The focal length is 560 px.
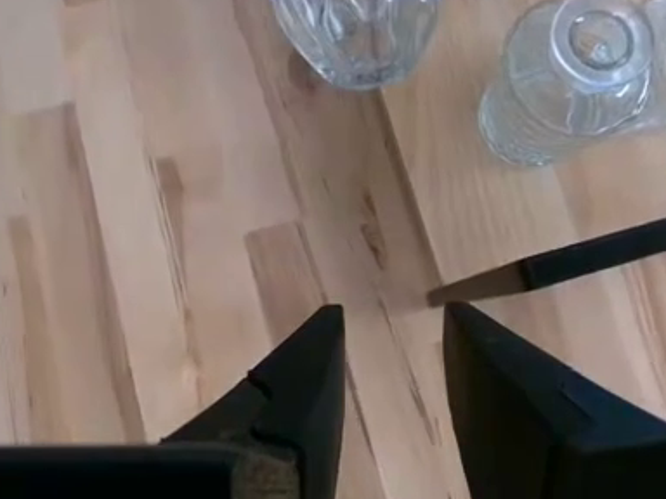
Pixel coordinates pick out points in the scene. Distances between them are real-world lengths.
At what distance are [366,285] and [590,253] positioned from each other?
0.19 metres

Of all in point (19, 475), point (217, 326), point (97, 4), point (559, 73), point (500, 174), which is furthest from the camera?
point (97, 4)

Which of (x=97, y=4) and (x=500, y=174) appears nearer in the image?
(x=500, y=174)

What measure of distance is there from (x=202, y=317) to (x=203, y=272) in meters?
0.03

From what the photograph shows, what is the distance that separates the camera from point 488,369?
0.258 ft

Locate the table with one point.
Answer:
(124,231)

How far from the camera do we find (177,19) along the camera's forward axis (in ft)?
1.29

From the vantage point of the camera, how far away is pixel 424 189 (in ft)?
1.09

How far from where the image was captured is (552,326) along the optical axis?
14.41 inches

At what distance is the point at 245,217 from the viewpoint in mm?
374

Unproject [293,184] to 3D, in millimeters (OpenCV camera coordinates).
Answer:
(-26, -44, 377)

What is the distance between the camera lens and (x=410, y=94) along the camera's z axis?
1.118ft

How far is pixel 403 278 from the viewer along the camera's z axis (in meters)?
0.37

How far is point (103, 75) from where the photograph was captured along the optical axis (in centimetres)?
38.7

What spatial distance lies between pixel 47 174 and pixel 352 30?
275mm

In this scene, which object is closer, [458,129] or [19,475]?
[19,475]

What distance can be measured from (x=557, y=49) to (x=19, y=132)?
0.34m

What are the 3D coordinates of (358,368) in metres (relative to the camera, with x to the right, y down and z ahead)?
(0.016, 0.075, 0.361)
